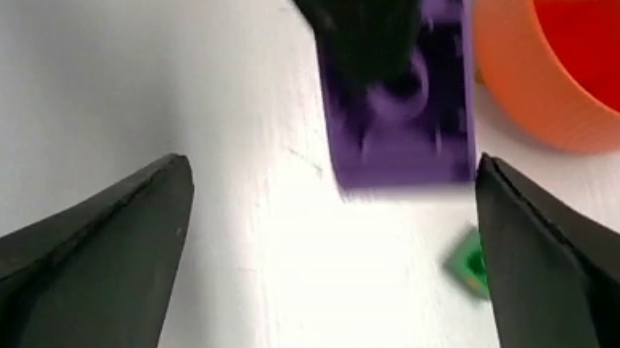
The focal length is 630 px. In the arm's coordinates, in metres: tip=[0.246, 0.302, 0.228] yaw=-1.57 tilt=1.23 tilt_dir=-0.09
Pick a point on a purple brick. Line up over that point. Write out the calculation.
Purple brick: pixel (399, 132)
Spot straight below the gripper: (331, 170)
Gap right in the image ≈ 0.012 m
Gap up in the image ≈ 0.005 m
Image right, in the arm's axes = (cos(yaw), sin(yaw)) = (cos(-1.57), sin(-1.57)) = (0.001, -1.000)
Image up, in the arm's axes = (-sin(yaw), cos(yaw)) = (1.000, 0.001)
Move = gap right × image right + gap up × image up = 0.012 × (0.001, -1.000) + 0.005 × (1.000, 0.001) = (0.005, -0.012) m
Goal = tip + move = (0.246, 0.302) + (0.005, -0.012) = (0.251, 0.290) m
Distance to move = √(0.005² + (-0.012)²) = 0.013 m
Lined up to begin with (within 0.02 m)? 0.013 < 0.02, so yes
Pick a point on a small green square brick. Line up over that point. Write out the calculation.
Small green square brick: pixel (466, 267)
Spot straight below the gripper: (331, 170)
Gap right in the image ≈ 0.122 m
Gap up in the image ≈ -0.005 m
Image right, in the arm's axes = (cos(yaw), sin(yaw)) = (cos(-1.57), sin(-1.57)) = (0.001, -1.000)
Image up, in the arm's axes = (-sin(yaw), cos(yaw)) = (1.000, 0.001)
Move = gap right × image right + gap up × image up = 0.122 × (0.001, -1.000) + (-0.005) × (1.000, 0.001) = (-0.005, -0.122) m
Goal = tip + move = (0.246, 0.302) + (-0.005, -0.122) = (0.241, 0.180) m
Distance to move = √((-0.005)² + (-0.122)²) = 0.122 m
Lined up to begin with (within 0.02 m)? 0.122 ≥ 0.02, so no
